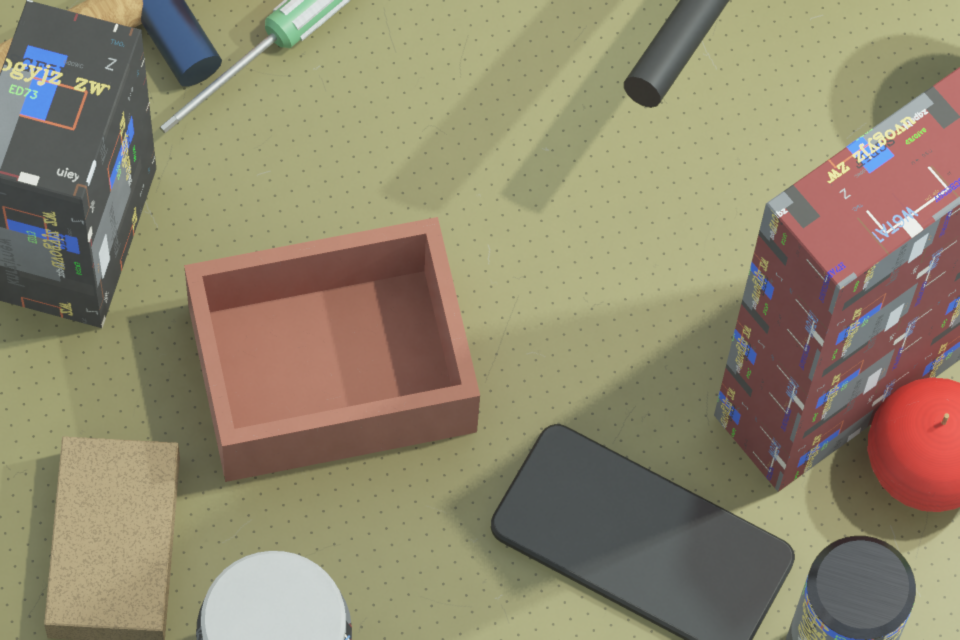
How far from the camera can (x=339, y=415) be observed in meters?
1.975

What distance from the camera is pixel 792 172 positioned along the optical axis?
6.871 ft

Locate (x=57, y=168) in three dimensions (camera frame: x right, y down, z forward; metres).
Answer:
(-0.208, -0.075, 1.897)

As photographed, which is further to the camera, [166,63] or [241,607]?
[166,63]

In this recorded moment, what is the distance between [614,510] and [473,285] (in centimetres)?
14.9

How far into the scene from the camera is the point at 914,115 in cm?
180.3

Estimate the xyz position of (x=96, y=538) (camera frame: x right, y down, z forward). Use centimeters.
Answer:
(-19.7, 11.2, 197.6)

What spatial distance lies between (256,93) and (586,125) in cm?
18.1

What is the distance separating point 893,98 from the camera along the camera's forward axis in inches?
83.20

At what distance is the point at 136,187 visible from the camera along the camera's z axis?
203.5cm

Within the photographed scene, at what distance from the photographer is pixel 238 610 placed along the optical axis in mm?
1880

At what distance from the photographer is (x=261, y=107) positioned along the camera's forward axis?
2.099 m

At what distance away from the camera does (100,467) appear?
199.1 cm

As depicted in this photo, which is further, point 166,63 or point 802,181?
point 166,63

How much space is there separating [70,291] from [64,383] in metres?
0.055

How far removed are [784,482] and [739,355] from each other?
0.329 ft

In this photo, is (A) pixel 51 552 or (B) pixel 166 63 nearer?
(A) pixel 51 552

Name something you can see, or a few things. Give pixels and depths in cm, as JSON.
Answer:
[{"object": "bin", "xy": [332, 349], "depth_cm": 204.3}]
